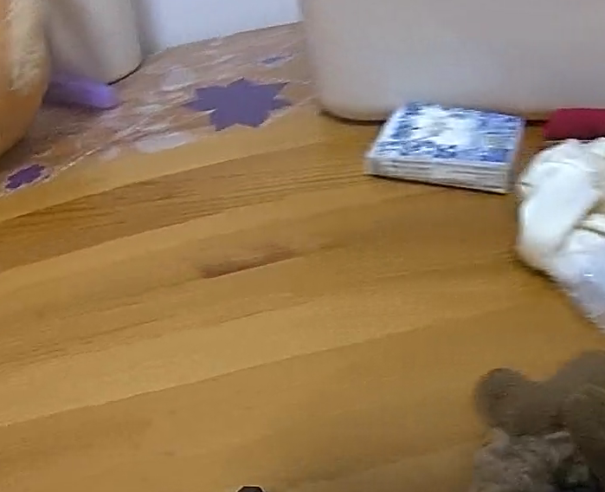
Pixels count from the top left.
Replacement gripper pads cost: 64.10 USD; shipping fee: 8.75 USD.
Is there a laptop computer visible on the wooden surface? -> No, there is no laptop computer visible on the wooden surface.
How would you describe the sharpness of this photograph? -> The photograph is somewhat soft and blurry.
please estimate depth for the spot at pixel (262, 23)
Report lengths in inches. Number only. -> 20.3
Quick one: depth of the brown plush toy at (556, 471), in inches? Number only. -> 4.9
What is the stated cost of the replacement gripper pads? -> 64.10 USD
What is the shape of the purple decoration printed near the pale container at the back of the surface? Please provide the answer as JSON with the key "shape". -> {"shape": "star"}
